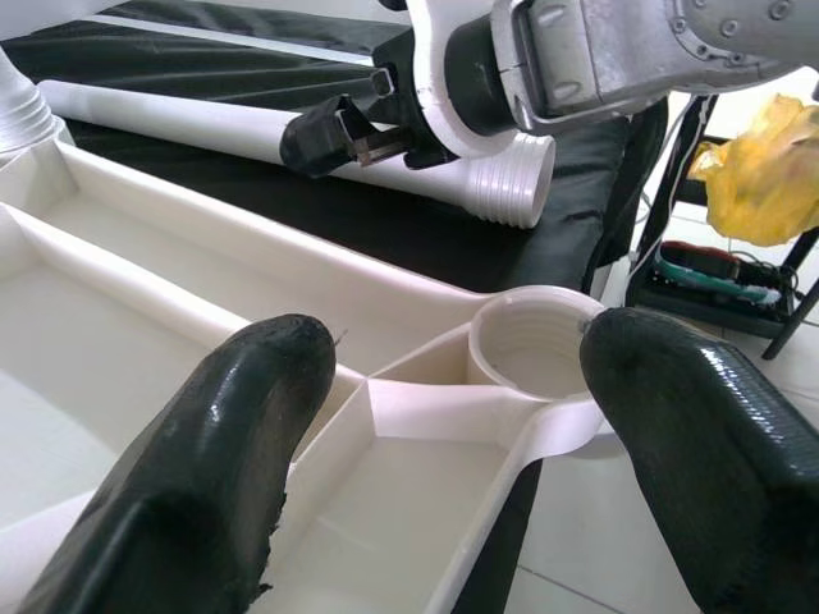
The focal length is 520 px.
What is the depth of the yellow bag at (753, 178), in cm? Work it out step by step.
True size ~ 19.4 cm
Opposite edges: (753, 117), (753, 244)
Size in pixels = 244 - 117 = 127 px
Distance = focal length * true size / size in pixels = 520 * 19.4 / 127 = 79.4 cm
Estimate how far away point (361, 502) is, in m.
0.19
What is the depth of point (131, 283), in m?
0.26
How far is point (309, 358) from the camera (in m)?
0.09
